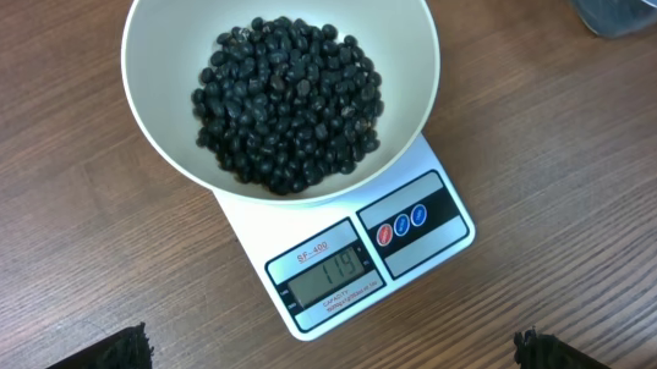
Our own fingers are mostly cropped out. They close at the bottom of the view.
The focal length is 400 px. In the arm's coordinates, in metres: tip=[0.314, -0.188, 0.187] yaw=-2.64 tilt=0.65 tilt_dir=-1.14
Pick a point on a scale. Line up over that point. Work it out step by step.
Scale: at (333, 274)
Going straight down, the gripper lands at: (327, 308)
Error right in the picture ≈ 0.004 m
Error up in the picture ≈ 0.024 m
Picture right, in the arm's axes = (cos(yaw), sin(yaw)) = (cos(-2.64), sin(-2.64)) = (-0.877, -0.481)
Picture up, in the arm's axes = (-sin(yaw), cos(yaw)) = (0.481, -0.877)
Move = error right * picture right + error up * picture up = 0.004 * (-0.877, -0.481) + 0.024 * (0.481, -0.877) = (0.008, -0.023) m
New position = tip + move = (0.314, -0.188) + (0.008, -0.023) = (0.322, -0.211) m
Distance to move = sqrt(0.008^2 + (-0.023)^2) = 0.024 m
Lined up to begin with (within 0.02 m)? 0.024 >= 0.02, so no
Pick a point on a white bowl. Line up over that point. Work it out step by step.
White bowl: at (153, 113)
Going straight down, the gripper lands at: (327, 308)
Error right in the picture ≈ -0.097 m
Error up in the picture ≈ 0.106 m
Picture right, in the arm's axes = (cos(yaw), sin(yaw)) = (cos(-2.64), sin(-2.64)) = (-0.877, -0.481)
Picture up, in the arm's axes = (-sin(yaw), cos(yaw)) = (0.481, -0.877)
Move = error right * picture right + error up * picture up = -0.097 * (-0.877, -0.481) + 0.106 * (0.481, -0.877) = (0.136, -0.046) m
New position = tip + move = (0.314, -0.188) + (0.136, -0.046) = (0.450, -0.234) m
Distance to move = sqrt(0.136^2 + (-0.046)^2) = 0.144 m
Lined up to begin with (within 0.02 m)? 0.144 >= 0.02, so no
